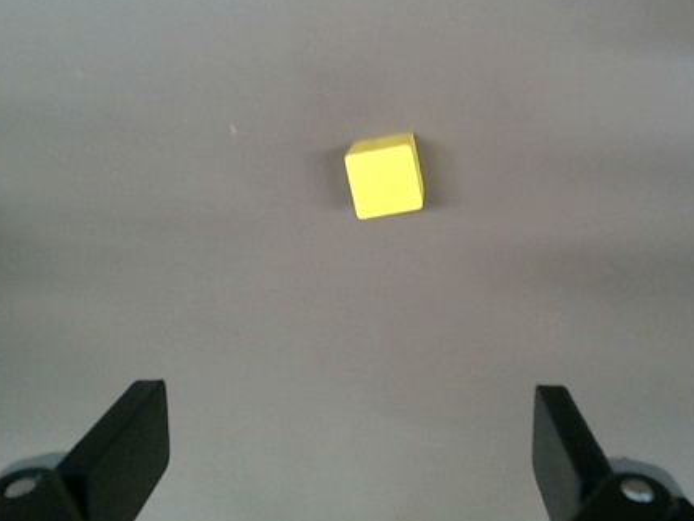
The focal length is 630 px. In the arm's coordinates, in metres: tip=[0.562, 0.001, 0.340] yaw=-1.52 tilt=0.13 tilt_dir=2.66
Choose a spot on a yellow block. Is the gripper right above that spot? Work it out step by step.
Yellow block: at (386, 176)
Spot straight below the gripper: (404, 165)
Error right in the image ≈ -0.013 m
Error up in the image ≈ -0.009 m
Image right, in the arm's axes = (cos(yaw), sin(yaw)) = (cos(-1.52), sin(-1.52)) = (0.051, -0.999)
Image up, in the arm's axes = (-sin(yaw), cos(yaw)) = (0.999, 0.051)
Move = error right × image right + error up × image up = -0.013 × (0.051, -0.999) + (-0.009) × (0.999, 0.051) = (-0.010, 0.013) m
Goal = tip + move = (0.562, 0.001) + (-0.010, 0.013) = (0.552, 0.014) m
Length of the move = √((-0.010)² + 0.013²) = 0.016 m
Lined up (within 0.02 m)? 0.016 < 0.02, so yes
